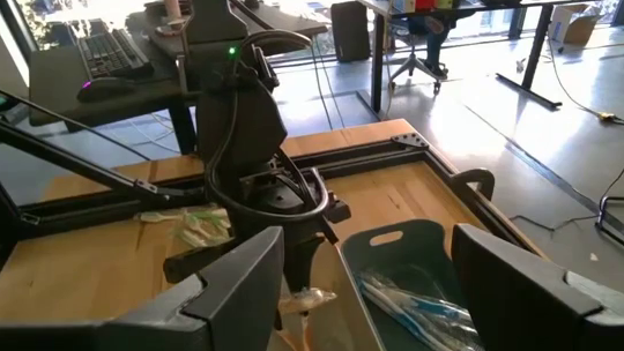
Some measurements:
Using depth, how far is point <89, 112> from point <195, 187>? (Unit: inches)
14.4 in.
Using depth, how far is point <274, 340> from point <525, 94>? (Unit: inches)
125.5 in.
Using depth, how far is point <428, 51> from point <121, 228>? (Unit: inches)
115.5 in.
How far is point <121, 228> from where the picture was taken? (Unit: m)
0.632 m.
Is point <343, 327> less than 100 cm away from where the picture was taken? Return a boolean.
True
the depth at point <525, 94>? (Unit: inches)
115.3 in.
